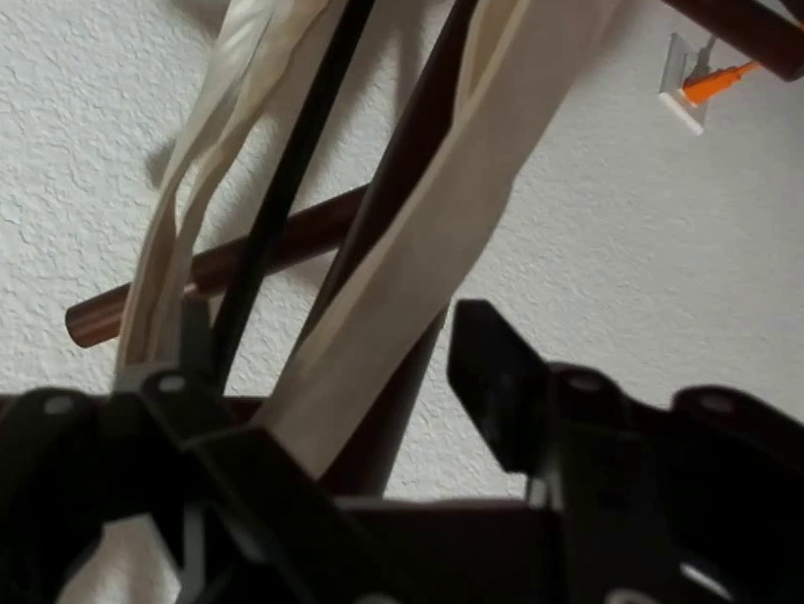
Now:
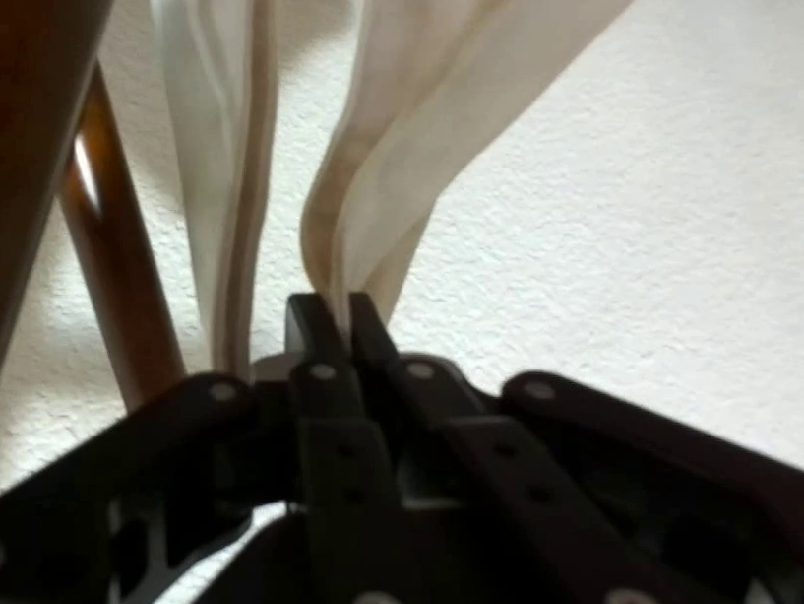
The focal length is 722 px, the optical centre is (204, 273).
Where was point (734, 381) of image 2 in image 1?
hidden
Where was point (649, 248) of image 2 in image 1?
[694, 338]
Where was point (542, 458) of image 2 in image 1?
on the gripper
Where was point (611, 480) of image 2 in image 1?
on the gripper
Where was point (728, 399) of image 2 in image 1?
hidden
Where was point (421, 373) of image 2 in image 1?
on the gripper
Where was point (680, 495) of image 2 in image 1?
on the gripper
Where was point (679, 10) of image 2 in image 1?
[786, 177]
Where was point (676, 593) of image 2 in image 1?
on the gripper
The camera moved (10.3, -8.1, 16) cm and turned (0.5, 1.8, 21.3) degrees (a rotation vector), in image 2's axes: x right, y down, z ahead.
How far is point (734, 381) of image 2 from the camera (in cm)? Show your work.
Match in image 1: hidden, so can't triangulate
Depth by eye ≈ 49.5 cm
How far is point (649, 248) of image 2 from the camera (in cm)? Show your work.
Match in image 1: (694, 338)
Lens distortion: small
With the camera's turn undone = (694, 338) rotated by (-0.5, -1.8, -21.3) degrees = (653, 168)
Parallax in y = 168 − 248 = -80 px
Pixels from centre = 168 − 273 = -105 px
Depth = (focal length × move down − pixels from centre × move ahead) ÷ parallax = (722 × (-8.1) − (-105) × 16) ÷ (-80) = (-5848.2 − (-1680)) ÷ (-80) = -4168.2 ÷ (-80) = 52.1 cm
